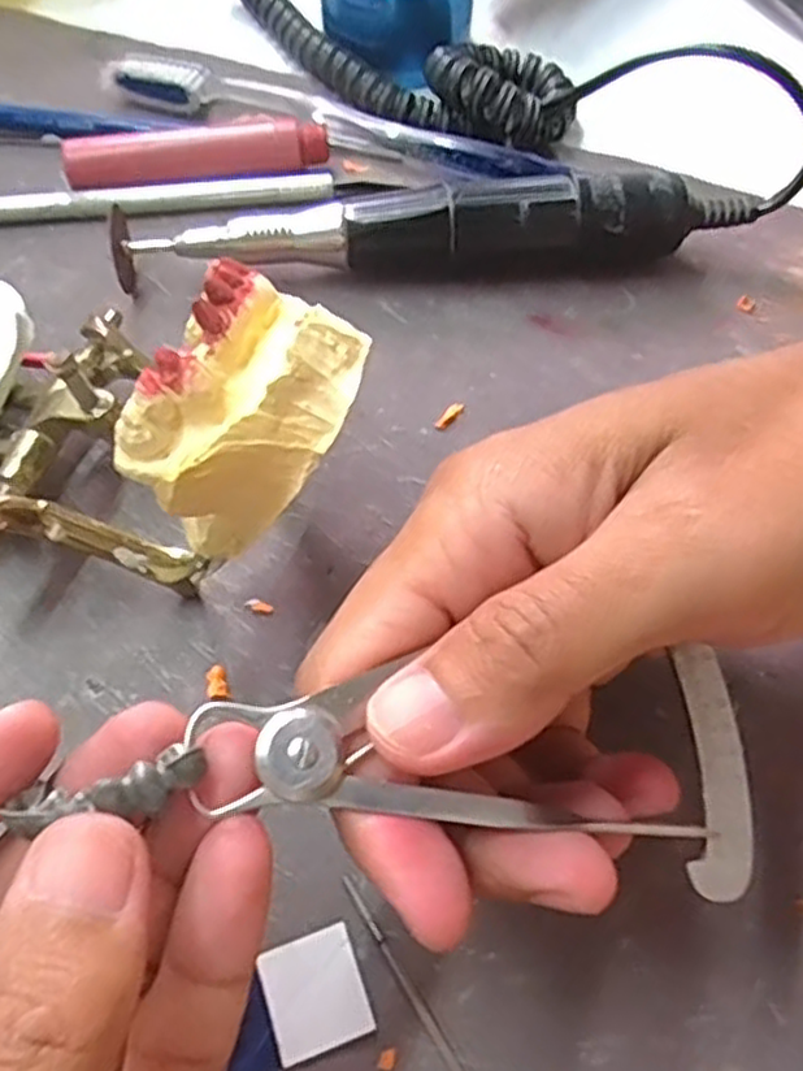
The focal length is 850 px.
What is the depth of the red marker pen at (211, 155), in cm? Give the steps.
Opposite edges: (62, 163), (328, 143)
True size across the line of sight ≈ 9.0 cm
Size in pixels = √((328 - 62)² + (163 - 143)²) = 267 px
Depth = focal length × true size / size in pixels = 850 × 9.0 / 267 = 28.7 cm
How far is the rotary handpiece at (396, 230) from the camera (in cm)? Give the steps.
Opposite edges: (110, 247), (760, 214)
True size across the line of sight ≈ 20.1 cm
Size in pixels = √((760 - 110)² + (247 - 214)²) = 651 px
Depth = focal length × true size / size in pixels = 850 × 20.1 / 651 = 26.2 cm
